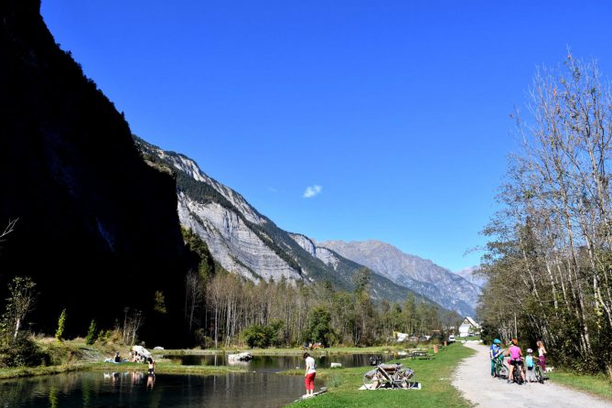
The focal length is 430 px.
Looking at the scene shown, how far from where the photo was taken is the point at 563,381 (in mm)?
22506

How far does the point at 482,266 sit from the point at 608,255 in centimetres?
2623

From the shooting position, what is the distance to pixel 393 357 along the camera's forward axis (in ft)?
242

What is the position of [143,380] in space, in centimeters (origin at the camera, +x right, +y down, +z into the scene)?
(-1334, 1443, 3541)

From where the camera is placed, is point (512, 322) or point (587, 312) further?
point (512, 322)

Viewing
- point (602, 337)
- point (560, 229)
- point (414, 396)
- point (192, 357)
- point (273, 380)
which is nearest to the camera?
point (414, 396)

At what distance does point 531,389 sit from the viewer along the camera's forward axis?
2034 centimetres

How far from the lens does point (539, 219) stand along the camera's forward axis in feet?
102

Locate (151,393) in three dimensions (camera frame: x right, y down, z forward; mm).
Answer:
(-9937, 12199, 27778)

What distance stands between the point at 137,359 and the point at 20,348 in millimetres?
16243

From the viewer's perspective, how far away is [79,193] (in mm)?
69880

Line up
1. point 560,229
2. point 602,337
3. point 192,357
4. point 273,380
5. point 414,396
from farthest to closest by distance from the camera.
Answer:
point 192,357 → point 273,380 → point 560,229 → point 602,337 → point 414,396

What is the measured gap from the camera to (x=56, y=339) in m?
49.5

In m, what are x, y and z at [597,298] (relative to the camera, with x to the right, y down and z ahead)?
(14.99, 4.86, 22.27)

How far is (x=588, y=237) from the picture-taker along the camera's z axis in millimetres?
22440

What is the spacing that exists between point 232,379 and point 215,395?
406 inches

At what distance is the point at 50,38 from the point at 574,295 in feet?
267

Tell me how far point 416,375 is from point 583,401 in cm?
1611

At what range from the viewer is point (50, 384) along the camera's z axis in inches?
1176

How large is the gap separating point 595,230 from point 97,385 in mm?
33200

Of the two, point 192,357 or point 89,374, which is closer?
point 89,374

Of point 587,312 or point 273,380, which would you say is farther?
point 273,380

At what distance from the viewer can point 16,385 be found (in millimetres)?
28435
